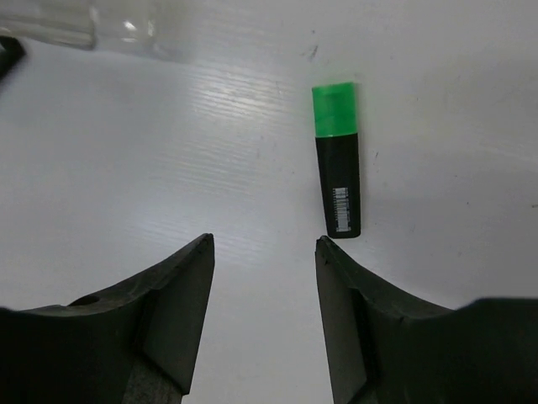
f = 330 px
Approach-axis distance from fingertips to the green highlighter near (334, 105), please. 97 millimeters
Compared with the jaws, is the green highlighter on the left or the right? Right
